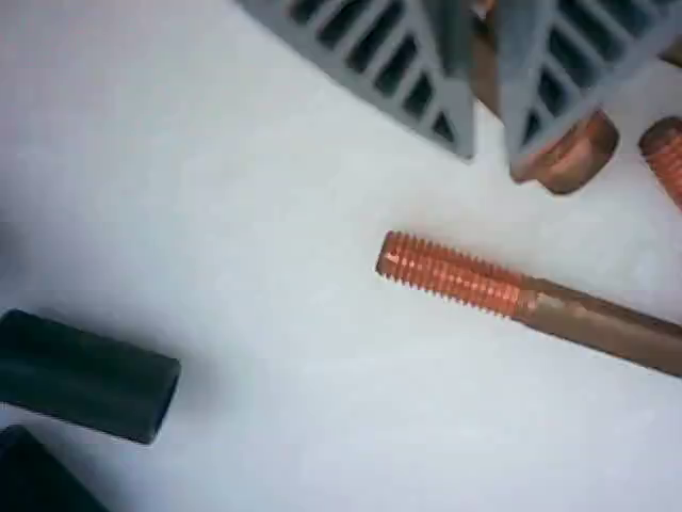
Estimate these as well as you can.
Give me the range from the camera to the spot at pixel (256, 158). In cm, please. About 19.0cm.
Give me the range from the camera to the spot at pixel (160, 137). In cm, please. About 19.1cm.
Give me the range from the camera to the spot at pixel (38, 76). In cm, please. About 19.2cm.
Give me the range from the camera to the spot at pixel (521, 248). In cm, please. About 19.0cm.
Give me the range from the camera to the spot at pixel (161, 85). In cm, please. About 19.1cm.
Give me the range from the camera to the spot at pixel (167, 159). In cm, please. About 19.2cm.
